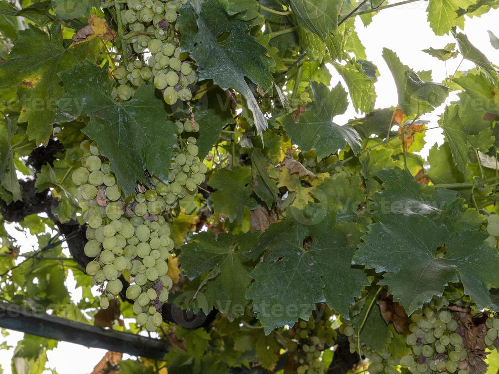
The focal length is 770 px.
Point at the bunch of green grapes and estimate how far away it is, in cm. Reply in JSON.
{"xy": [124, 237], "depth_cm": 89.0}
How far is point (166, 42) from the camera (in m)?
0.86
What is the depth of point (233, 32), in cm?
85.9
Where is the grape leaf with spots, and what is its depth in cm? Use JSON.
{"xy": [121, 125], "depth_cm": 86.2}
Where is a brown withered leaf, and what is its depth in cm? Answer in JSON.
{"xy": [472, 349], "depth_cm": 107.5}
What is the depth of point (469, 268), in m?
0.93
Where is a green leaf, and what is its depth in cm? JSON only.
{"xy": [429, 245], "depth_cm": 93.2}
